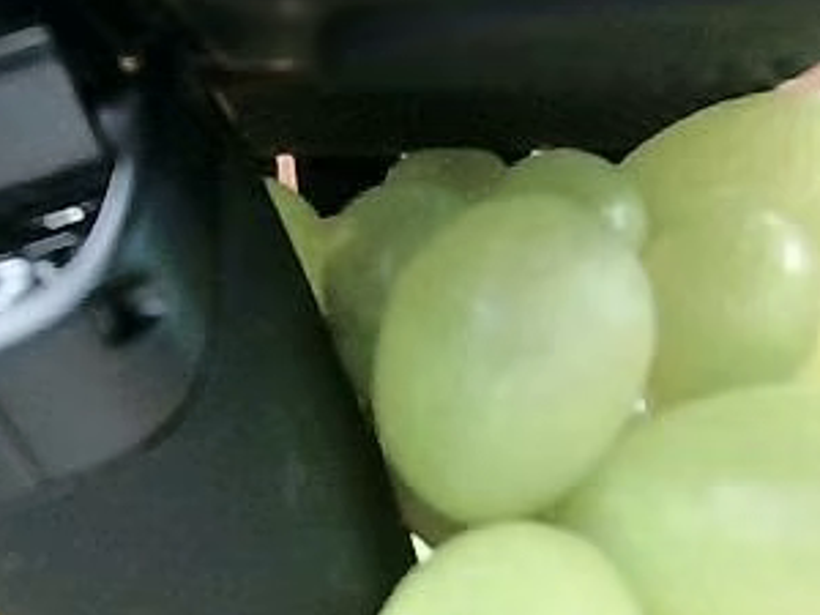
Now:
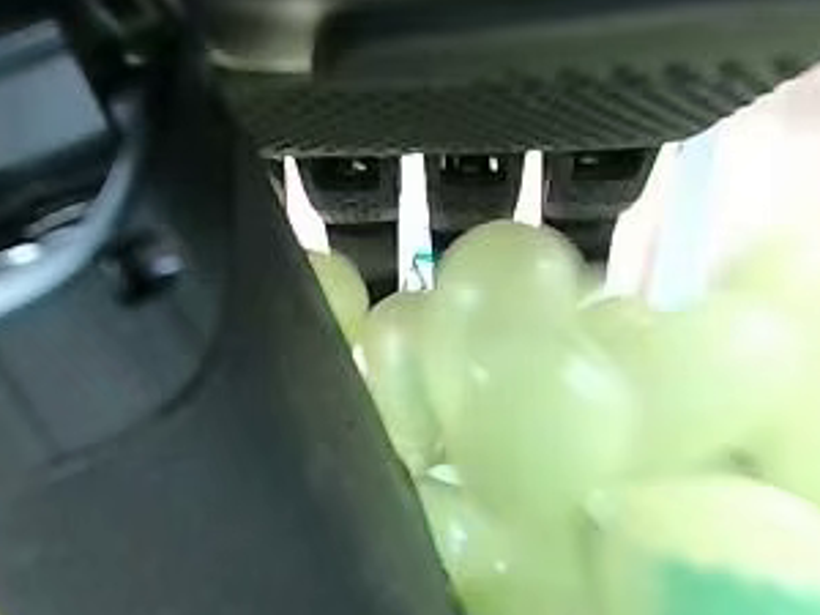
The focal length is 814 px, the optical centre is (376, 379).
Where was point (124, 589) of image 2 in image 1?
on the gripper
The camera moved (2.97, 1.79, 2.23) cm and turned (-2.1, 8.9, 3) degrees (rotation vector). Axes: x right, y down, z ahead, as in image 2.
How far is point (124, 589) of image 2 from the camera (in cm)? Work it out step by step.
Same point in image 1: it moves with the camera, so can't triangulate
Depth by eye: about 6.2 cm
